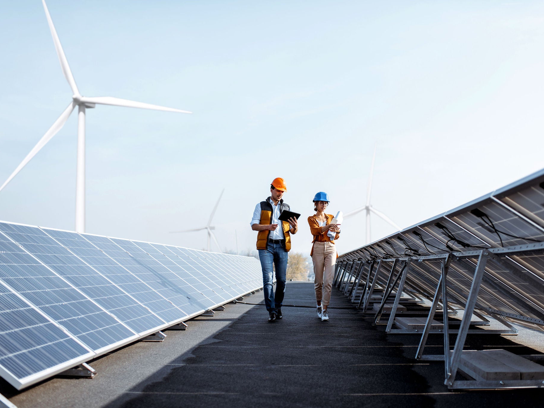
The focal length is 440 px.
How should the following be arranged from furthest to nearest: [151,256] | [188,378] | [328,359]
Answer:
[151,256]
[328,359]
[188,378]

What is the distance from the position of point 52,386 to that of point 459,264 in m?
5.31

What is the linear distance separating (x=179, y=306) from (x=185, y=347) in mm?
1950

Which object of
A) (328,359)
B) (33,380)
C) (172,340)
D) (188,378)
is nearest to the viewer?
(33,380)

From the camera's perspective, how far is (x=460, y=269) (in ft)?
22.8

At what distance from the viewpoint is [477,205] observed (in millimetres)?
4340

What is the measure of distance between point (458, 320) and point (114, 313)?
804cm

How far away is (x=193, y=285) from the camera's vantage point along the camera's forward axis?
10.8m

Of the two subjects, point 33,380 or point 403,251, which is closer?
point 33,380

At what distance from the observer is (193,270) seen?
489 inches

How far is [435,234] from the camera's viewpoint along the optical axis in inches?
240

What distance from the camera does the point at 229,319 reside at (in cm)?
972

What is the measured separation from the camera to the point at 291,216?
9.49m

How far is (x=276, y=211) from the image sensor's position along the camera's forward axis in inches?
389

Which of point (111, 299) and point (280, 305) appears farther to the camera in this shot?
point (280, 305)

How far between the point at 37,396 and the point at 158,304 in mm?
3485

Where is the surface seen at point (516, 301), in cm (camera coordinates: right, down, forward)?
(297, 118, 533)

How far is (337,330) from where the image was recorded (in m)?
8.62

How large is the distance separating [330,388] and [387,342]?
3182 mm

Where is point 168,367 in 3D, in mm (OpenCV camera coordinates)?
(-1226, 1934, 5283)

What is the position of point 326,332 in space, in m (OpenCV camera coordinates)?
(1.02, 2.38, 8.19)

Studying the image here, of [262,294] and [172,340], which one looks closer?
[172,340]

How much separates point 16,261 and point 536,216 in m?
5.81
